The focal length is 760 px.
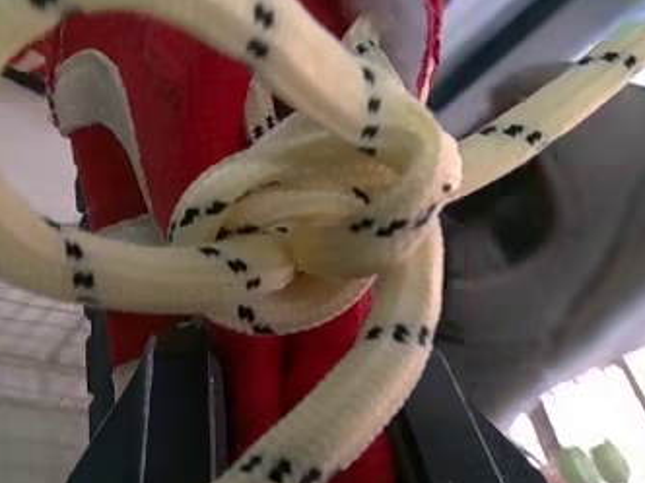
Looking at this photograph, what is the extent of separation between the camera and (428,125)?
0.192ft

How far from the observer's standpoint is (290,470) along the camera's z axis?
0.05m

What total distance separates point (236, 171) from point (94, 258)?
13 millimetres

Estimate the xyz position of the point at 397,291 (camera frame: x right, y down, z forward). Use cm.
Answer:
(0.6, 0.4, 6.1)

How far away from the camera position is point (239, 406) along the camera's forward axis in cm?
6.7

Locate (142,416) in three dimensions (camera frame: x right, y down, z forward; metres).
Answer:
(-0.016, 0.015, 0.063)

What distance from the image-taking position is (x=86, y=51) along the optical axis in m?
0.10

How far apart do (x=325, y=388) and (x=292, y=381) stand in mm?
11

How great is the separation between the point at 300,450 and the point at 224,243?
1.8 cm

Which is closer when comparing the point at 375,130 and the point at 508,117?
the point at 375,130

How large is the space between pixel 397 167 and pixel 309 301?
13mm

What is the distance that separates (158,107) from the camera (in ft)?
0.25

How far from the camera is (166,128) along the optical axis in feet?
0.24

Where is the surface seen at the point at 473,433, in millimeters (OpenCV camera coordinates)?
(13, 17, 68)

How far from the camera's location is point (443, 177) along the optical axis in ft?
0.20

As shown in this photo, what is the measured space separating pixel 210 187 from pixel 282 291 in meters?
0.01

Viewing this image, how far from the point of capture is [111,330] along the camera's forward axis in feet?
0.27

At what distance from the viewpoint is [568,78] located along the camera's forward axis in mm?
86
